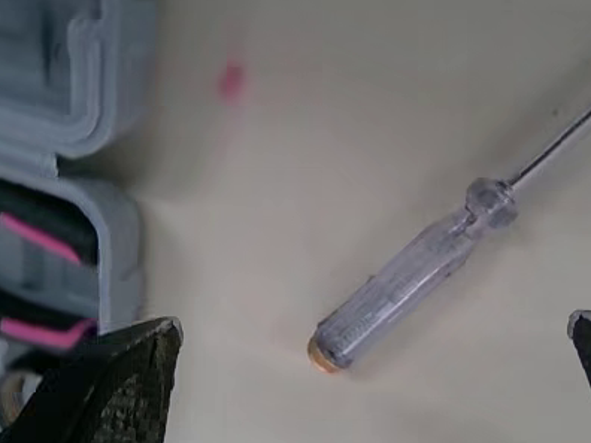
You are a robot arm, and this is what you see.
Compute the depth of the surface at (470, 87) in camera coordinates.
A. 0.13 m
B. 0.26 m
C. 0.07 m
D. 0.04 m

A. 0.13 m

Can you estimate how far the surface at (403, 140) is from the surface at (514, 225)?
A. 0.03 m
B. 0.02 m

A. 0.03 m

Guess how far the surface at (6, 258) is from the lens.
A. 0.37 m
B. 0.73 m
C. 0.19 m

C. 0.19 m

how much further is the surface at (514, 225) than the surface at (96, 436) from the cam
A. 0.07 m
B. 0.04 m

A. 0.07 m

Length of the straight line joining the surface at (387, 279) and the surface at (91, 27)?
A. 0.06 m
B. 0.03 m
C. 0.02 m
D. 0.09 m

D. 0.09 m

